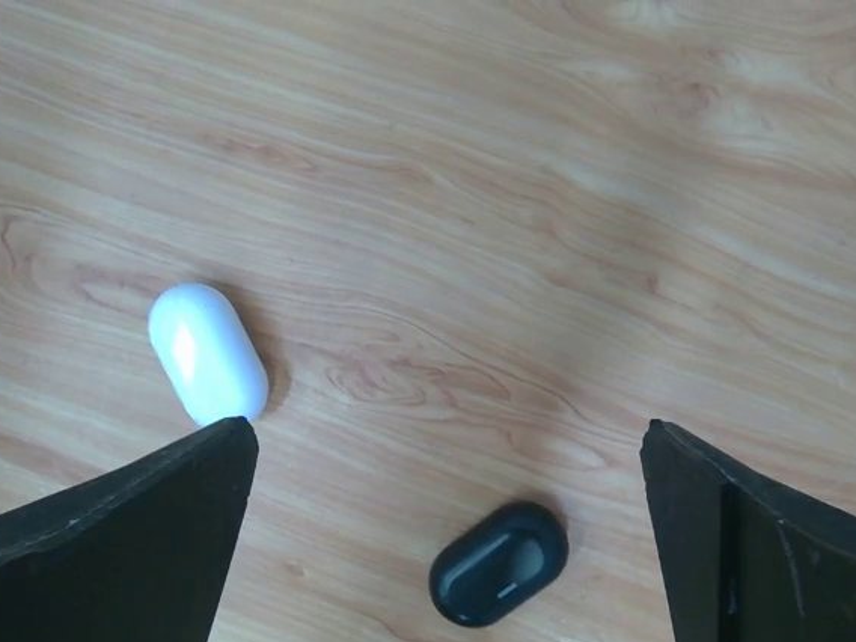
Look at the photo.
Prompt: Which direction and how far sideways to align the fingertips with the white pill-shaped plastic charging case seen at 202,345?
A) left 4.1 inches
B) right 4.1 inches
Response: A)

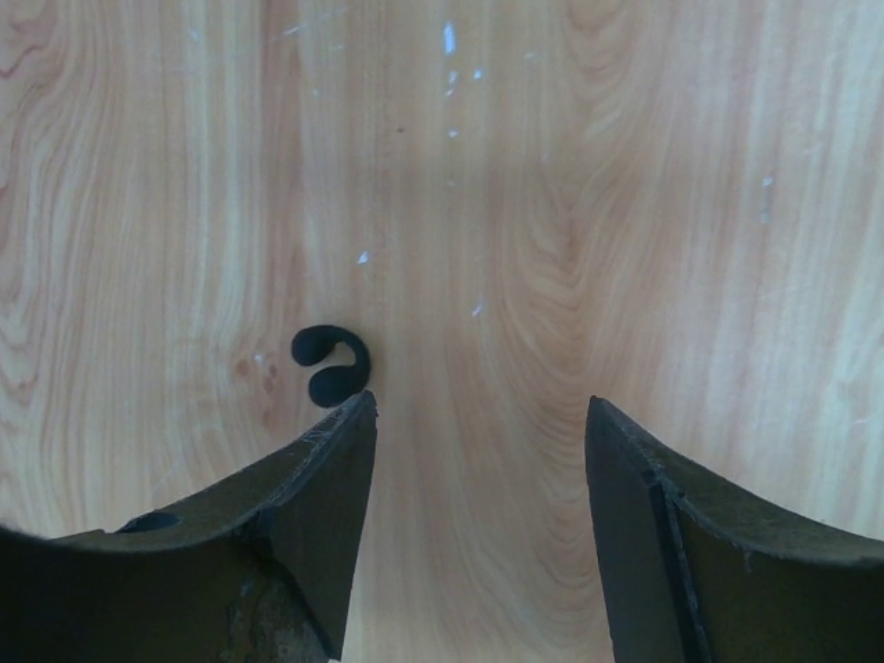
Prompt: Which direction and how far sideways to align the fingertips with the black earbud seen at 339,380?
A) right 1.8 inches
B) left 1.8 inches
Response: B)

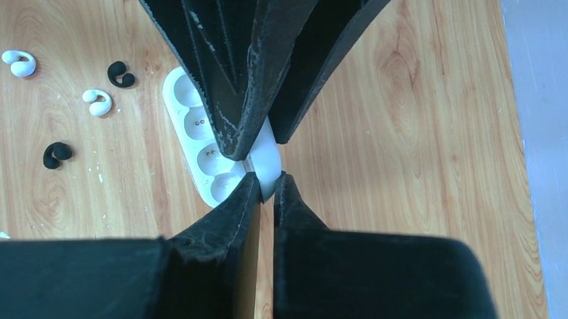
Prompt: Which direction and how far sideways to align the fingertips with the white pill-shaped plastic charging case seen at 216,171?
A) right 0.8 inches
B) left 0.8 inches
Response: B)

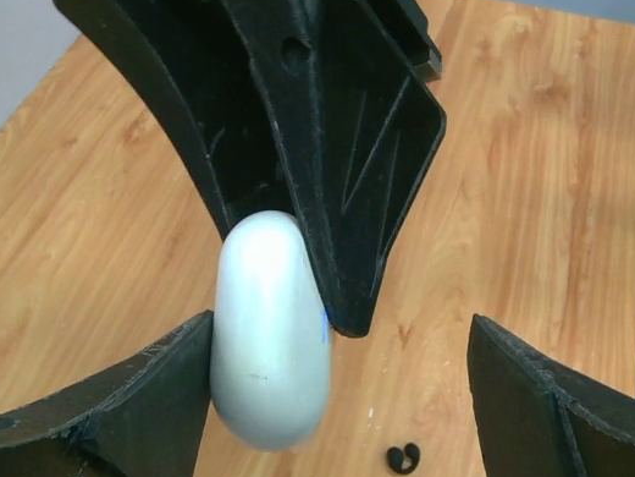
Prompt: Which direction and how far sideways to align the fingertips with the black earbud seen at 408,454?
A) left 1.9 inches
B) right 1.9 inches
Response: B)

